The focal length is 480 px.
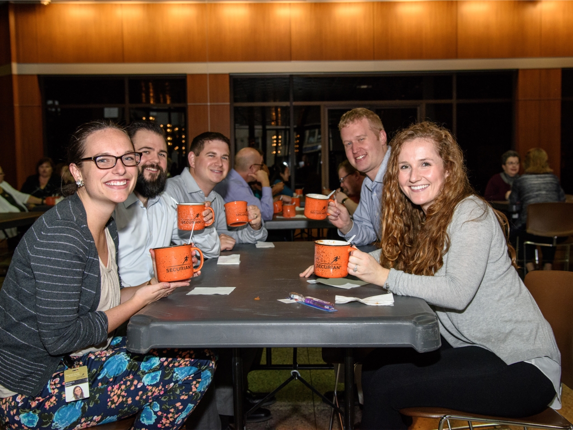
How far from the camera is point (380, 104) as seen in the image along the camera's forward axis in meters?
8.56

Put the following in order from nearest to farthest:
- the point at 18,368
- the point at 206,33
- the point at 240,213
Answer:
the point at 18,368
the point at 240,213
the point at 206,33

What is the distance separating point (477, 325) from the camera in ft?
5.16

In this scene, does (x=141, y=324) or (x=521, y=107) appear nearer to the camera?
(x=141, y=324)

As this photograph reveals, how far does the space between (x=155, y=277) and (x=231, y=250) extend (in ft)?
2.88

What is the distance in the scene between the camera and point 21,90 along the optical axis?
27.7 feet

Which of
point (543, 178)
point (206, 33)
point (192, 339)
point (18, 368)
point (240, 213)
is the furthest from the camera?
point (206, 33)

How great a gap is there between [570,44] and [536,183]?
477 cm

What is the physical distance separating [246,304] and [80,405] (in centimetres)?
60

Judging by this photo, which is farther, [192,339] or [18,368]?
[18,368]

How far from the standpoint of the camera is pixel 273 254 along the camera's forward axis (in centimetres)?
227

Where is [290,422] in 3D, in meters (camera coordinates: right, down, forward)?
(0.02, 1.03, 2.41)

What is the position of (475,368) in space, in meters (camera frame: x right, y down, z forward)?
(0.58, 0.47, 1.49)

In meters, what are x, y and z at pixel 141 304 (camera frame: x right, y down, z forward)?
(-0.45, 0.27, 1.47)

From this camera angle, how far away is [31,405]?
54.7 inches

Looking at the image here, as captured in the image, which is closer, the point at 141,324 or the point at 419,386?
the point at 141,324

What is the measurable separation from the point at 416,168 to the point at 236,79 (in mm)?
7339

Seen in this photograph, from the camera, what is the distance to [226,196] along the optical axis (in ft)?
13.5

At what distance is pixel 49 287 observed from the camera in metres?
1.33

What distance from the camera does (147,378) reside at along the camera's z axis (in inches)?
58.9

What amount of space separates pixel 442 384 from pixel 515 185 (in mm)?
4379

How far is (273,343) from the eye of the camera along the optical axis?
116cm

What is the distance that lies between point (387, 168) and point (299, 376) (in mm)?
918
